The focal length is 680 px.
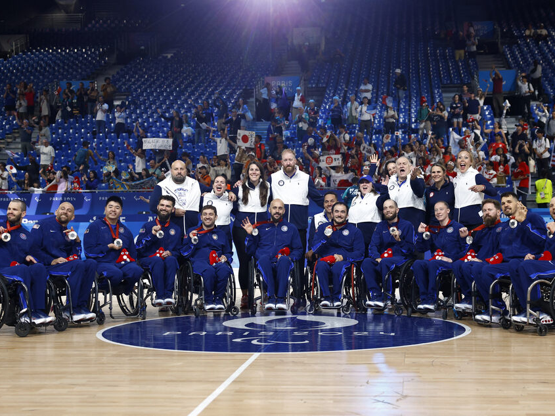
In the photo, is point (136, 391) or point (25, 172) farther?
point (25, 172)

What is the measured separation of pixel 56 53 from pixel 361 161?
15908mm

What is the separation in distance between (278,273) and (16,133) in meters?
15.1

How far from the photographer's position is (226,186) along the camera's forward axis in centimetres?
870

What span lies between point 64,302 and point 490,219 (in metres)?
5.38

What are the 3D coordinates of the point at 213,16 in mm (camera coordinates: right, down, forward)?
(-2623, -7886, 28109)

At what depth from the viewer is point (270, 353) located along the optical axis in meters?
5.24

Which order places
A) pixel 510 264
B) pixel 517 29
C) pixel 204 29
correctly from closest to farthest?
pixel 510 264
pixel 517 29
pixel 204 29

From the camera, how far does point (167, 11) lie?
28940 mm

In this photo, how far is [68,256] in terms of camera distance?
281 inches

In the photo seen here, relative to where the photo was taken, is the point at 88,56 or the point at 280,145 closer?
the point at 280,145

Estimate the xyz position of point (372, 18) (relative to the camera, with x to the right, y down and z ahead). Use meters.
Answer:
(3.71, -7.40, 26.47)

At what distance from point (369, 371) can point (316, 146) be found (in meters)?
11.0

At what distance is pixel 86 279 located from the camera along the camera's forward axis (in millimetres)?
6864

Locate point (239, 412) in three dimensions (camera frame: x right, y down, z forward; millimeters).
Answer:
(-198, 1063, 3545)

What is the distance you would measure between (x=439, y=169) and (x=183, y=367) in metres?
4.16

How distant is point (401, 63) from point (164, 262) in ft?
51.0

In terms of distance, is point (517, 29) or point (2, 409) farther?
point (517, 29)

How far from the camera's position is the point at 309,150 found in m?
14.9

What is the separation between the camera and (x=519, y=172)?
12.6 metres

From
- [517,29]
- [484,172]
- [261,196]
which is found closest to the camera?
[261,196]

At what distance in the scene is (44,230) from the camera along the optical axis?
274 inches

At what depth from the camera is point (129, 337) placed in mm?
6234
